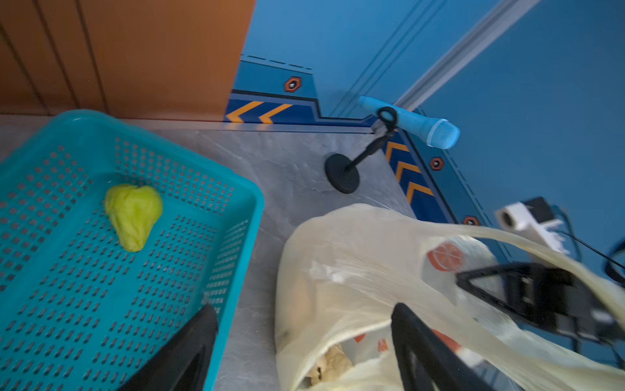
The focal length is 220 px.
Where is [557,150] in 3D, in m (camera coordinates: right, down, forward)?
(0.605, -0.094, 0.525)

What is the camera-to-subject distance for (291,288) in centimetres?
30.1

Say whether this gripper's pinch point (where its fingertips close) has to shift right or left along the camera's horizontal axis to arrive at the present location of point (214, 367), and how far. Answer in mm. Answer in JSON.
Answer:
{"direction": "left", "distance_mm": 98}

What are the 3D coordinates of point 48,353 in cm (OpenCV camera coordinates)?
(-29.2, 17.1, 24.7)

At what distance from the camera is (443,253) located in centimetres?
30.7

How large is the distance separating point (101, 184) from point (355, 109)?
0.656 metres

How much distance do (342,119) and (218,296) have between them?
0.621m

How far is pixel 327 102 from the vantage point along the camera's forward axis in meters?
0.619

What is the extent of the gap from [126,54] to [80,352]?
0.370m

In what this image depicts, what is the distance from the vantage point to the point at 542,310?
24.6 centimetres

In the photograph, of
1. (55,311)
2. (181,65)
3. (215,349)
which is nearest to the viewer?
(215,349)

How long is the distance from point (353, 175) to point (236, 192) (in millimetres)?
381

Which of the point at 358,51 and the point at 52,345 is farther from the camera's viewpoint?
the point at 358,51

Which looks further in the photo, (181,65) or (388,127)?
(388,127)

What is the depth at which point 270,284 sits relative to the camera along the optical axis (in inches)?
15.92

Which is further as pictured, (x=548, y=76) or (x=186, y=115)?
(x=548, y=76)

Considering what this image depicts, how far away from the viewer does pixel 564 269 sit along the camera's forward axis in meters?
0.249

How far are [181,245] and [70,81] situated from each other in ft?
0.896

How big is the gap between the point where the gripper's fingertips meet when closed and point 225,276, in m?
0.245

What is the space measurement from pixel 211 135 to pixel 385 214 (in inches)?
15.38

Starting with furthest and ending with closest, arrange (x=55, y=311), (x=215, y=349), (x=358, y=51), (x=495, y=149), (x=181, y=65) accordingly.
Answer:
(x=495, y=149) > (x=358, y=51) > (x=181, y=65) > (x=55, y=311) > (x=215, y=349)

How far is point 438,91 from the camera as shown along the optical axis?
70.6 centimetres

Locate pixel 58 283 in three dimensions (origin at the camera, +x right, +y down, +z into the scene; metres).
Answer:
(-0.308, 0.106, 0.271)

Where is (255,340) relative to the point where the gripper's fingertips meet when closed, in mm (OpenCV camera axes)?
(-82, 175, 260)

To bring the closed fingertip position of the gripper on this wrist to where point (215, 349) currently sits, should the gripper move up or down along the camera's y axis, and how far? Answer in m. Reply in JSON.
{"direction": "down", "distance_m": 0.109}

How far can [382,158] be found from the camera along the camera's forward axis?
2.554 ft

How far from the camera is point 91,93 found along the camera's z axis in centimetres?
34.3
